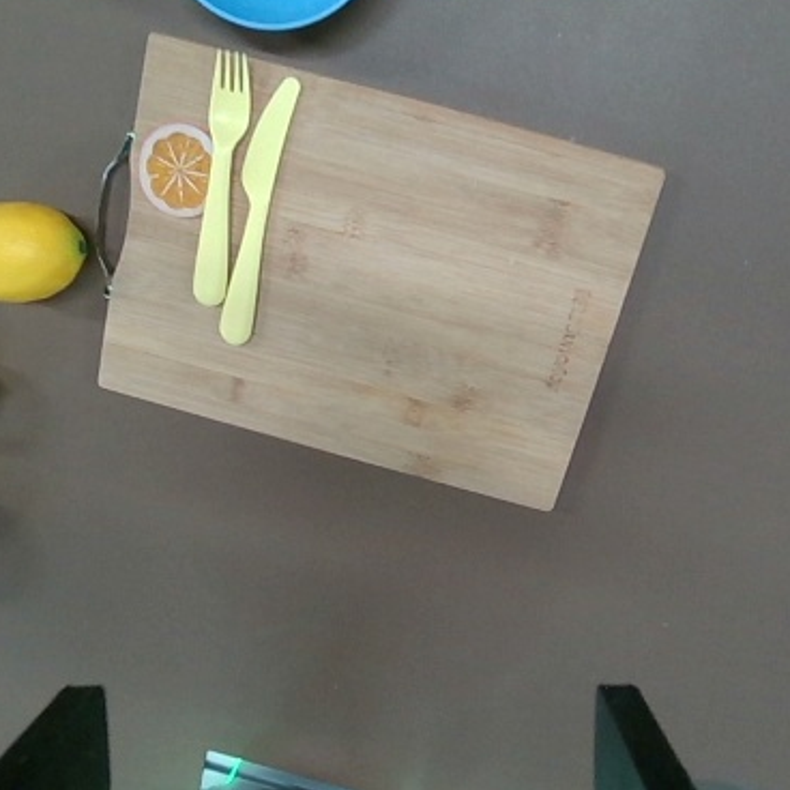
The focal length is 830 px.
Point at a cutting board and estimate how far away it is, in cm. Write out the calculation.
Location: (454, 252)
Opposite edges: (130, 208), (607, 341)
Size in the image = √((607 − 130)² + (341 − 208)²) = 495 px
Actual size ≈ 32.2 cm
Distance from the camera = focal length × actual size ÷ size in the image = 830 × 32.2 ÷ 495 = 54.0 cm
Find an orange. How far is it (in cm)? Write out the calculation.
Location: (177, 153)
Opposite edges: (176, 125), (176, 213)
Size in the image = 213 − 125 = 88 px
Actual size ≈ 5.5 cm
Distance from the camera = focal length × actual size ÷ size in the image = 830 × 5.5 ÷ 88 = 51.9 cm
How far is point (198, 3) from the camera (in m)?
0.514
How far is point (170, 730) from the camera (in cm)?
67.2
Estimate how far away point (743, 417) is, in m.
0.557
